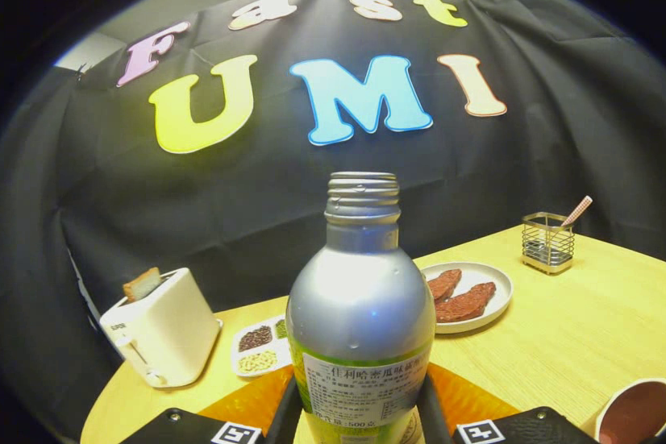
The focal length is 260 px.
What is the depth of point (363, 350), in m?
0.085
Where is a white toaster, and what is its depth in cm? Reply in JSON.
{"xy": [163, 339], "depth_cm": 26.4}
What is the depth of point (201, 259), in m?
0.548
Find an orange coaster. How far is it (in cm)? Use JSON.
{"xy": [481, 404], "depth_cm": 8.8}
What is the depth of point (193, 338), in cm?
33.0
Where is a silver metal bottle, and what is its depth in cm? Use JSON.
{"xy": [361, 315], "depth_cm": 8.5}
